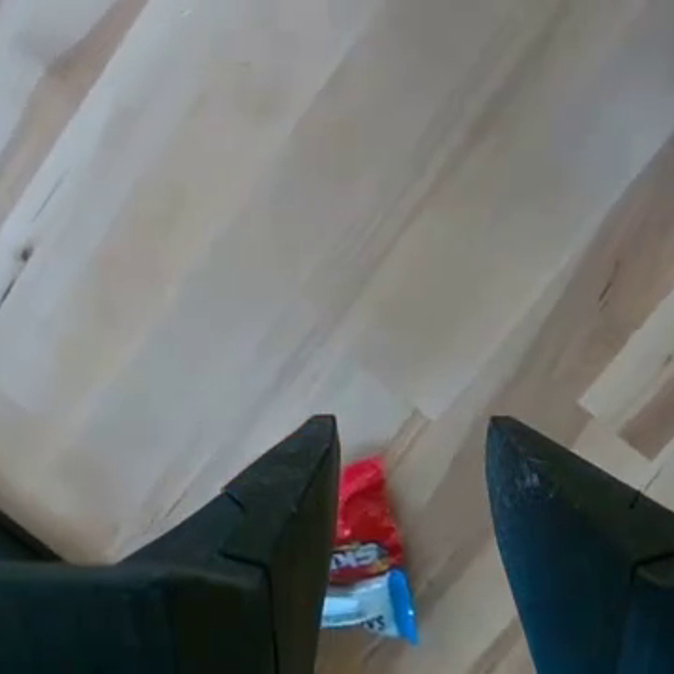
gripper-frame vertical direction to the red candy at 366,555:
down
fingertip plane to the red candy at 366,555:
0.129 m
